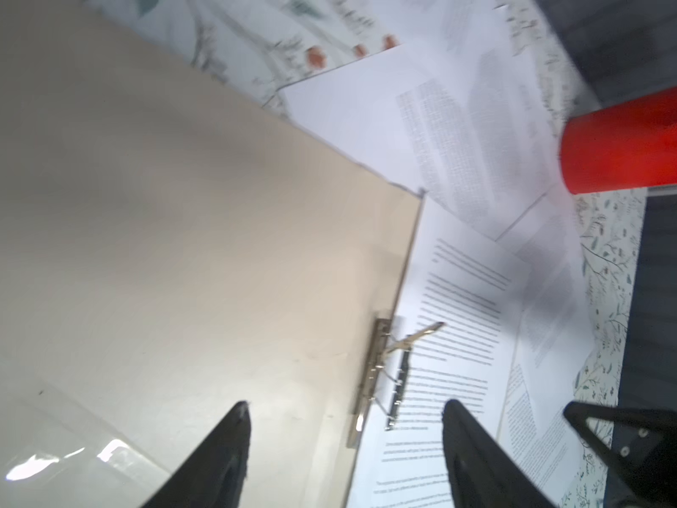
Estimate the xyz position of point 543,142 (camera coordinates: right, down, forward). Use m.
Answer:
(0.273, -0.139, 0.371)

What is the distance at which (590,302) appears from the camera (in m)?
0.47

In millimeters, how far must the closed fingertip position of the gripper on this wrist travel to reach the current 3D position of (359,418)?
161

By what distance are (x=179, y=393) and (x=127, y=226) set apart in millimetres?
93

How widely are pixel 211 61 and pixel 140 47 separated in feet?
0.11

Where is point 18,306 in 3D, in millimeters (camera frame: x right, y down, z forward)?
(-147, 22, 135)

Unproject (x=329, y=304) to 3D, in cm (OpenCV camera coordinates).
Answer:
(-0.6, 3.6, 21.7)

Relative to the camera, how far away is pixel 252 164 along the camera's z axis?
0.608 ft

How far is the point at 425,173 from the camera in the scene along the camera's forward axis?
26.3cm

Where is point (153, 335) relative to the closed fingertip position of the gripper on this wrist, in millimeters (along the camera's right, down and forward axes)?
(-105, -8, 68)

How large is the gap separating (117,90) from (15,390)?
14.3 centimetres

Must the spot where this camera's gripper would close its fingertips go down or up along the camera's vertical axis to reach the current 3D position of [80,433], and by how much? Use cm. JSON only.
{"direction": "down", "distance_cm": 3.4}

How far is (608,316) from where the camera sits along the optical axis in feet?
1.70

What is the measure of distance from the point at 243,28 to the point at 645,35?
548 millimetres

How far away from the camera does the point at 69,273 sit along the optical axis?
0.14m

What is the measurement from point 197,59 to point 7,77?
3.21 inches

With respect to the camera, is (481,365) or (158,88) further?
(481,365)

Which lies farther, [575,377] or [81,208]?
[575,377]

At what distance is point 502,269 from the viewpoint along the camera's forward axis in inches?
13.13

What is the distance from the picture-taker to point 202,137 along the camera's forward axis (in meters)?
0.17

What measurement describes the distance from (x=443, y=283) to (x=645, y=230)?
0.71 m

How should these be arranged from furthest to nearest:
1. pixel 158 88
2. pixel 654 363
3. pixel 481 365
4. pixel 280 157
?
pixel 654 363 > pixel 481 365 > pixel 280 157 > pixel 158 88

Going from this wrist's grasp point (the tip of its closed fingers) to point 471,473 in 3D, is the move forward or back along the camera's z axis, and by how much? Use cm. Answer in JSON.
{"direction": "back", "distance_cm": 2.1}

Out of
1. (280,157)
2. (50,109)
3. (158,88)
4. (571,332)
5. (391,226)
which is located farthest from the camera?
(571,332)

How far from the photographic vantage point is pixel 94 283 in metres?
0.15

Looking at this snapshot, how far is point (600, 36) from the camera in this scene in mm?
401

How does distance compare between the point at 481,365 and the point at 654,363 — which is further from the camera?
the point at 654,363
